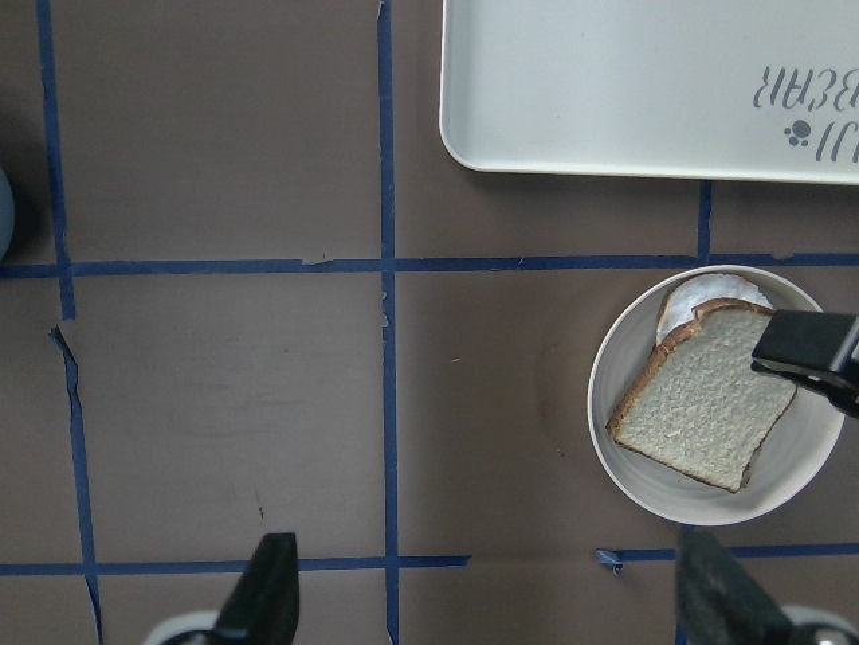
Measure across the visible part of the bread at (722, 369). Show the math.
True size ~ 13.1 cm
Opposite edges: (669, 465), (759, 305)
Size in pixels = sqrt((759 - 669)**2 + (465 - 305)**2) = 184 px
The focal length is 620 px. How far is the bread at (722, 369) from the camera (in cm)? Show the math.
Distance from the camera = focal length * true size / size in pixels = 620 * 13.1 / 184 = 44.1 cm
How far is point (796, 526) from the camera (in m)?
0.509
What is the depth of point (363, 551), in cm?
49.9
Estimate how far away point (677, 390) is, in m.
0.445
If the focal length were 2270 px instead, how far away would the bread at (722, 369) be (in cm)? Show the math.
Distance from the camera = focal length * true size / size in pixels = 2270 * 13.1 / 184 = 161.6 cm
